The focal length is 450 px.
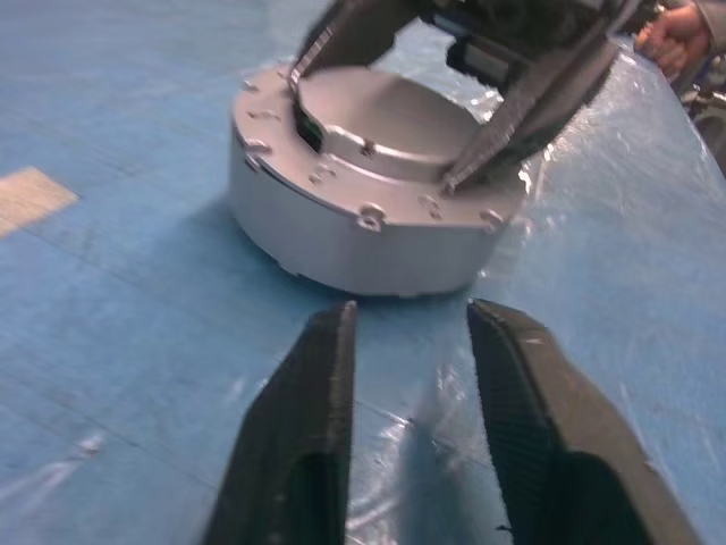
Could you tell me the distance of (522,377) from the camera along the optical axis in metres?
0.066

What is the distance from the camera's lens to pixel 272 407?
0.064 m

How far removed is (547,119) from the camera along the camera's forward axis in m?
0.116

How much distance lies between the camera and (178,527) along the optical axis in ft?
0.256

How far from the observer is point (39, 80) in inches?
7.38

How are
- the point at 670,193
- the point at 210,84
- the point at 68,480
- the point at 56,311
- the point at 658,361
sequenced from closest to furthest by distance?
the point at 68,480 < the point at 56,311 < the point at 658,361 < the point at 210,84 < the point at 670,193

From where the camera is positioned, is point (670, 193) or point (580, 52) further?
point (670, 193)

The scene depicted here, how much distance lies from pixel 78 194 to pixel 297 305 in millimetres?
79

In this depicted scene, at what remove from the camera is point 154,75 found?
0.213m

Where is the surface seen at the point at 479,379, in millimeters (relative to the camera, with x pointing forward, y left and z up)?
(89, -23, -20)

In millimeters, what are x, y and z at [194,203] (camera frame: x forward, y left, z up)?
(146, 56, 24)

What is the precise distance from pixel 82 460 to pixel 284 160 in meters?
0.078

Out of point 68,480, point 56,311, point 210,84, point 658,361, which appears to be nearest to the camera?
point 68,480

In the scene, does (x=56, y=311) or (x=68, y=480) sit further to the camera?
(x=56, y=311)

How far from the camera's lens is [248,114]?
0.121 metres

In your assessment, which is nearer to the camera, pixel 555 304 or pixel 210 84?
pixel 555 304

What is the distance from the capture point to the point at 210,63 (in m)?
0.239

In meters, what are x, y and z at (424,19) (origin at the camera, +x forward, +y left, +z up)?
(0.161, -0.021, 0.095)

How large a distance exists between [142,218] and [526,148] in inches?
4.50

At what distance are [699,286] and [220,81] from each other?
0.785ft

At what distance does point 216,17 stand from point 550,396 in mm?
335

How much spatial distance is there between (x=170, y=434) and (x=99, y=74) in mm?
189

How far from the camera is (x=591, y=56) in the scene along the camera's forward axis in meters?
0.122
